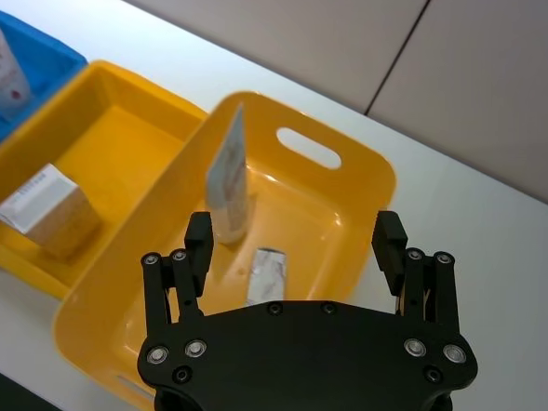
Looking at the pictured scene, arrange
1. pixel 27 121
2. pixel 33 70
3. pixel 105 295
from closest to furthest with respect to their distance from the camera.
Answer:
pixel 105 295 → pixel 27 121 → pixel 33 70

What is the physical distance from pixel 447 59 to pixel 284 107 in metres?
0.182

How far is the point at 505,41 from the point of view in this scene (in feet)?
1.131

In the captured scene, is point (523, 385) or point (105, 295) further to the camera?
point (523, 385)

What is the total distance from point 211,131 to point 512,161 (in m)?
0.362

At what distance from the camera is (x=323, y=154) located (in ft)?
1.656

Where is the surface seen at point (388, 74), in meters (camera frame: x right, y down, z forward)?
(0.137, -0.156, 0.439)

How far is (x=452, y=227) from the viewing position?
481 mm

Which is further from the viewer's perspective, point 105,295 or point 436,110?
point 436,110

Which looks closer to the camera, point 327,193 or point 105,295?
point 105,295

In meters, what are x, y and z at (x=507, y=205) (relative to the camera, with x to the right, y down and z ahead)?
(0.317, -0.001, 0.497)

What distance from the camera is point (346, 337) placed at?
0.114 m

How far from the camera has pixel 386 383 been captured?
0.102m

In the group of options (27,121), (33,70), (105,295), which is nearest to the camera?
(105,295)

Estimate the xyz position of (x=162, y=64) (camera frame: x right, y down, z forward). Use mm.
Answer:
(-158, -199, 516)

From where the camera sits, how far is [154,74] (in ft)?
1.665

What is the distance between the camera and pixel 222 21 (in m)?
0.500

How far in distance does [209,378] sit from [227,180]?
216 mm

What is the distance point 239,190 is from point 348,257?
0.155 metres

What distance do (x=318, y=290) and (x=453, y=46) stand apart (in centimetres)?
29.5

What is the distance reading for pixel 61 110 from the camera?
1.332 feet

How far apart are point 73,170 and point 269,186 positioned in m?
0.237

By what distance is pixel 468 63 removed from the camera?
14.92 inches
